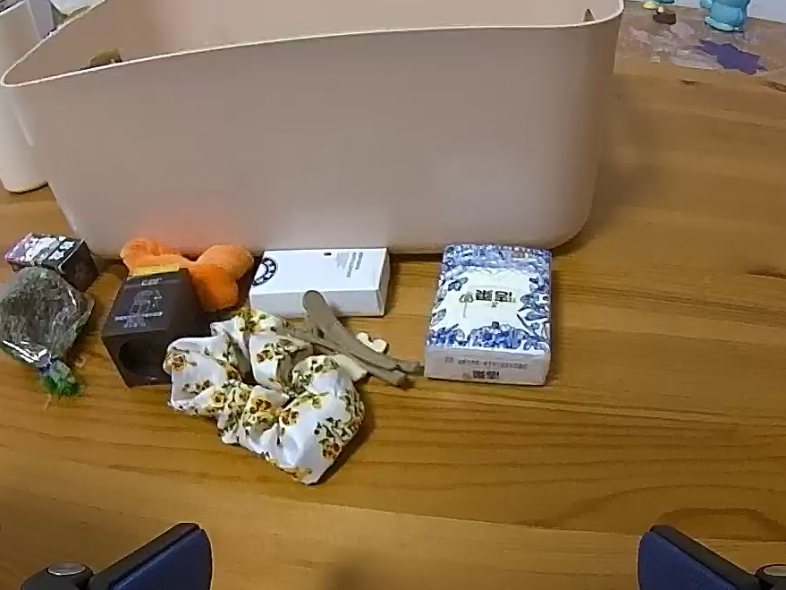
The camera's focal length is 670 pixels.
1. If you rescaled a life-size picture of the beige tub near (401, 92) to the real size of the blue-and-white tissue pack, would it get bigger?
no
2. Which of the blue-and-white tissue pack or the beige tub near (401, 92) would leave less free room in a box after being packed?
the beige tub
